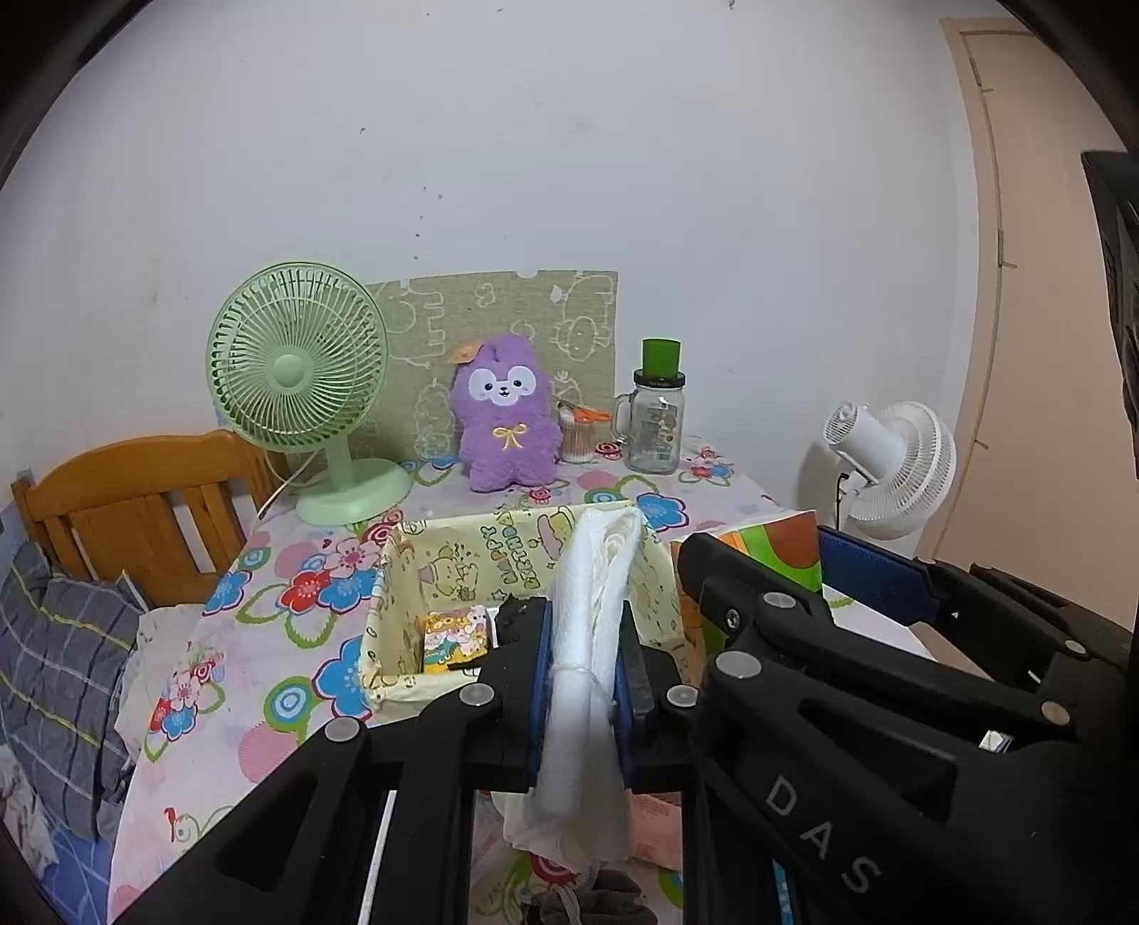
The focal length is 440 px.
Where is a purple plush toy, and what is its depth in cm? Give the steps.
Location: (500, 396)
Endpoints: (458, 419), (549, 406)
Span in pixels = sqrt((549 - 458)^2 + (419 - 406)^2) = 92 px
Actual span ≈ 12.4 cm
Distance from the camera = focal length * actual span / span in pixels = 440 * 12.4 / 92 = 59.3 cm
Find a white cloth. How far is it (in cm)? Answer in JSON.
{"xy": [571, 820], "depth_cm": 6.5}
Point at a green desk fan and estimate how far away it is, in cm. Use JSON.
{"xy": [298, 345], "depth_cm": 36.2}
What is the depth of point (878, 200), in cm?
60.4
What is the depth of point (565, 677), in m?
0.078
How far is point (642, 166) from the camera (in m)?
0.533
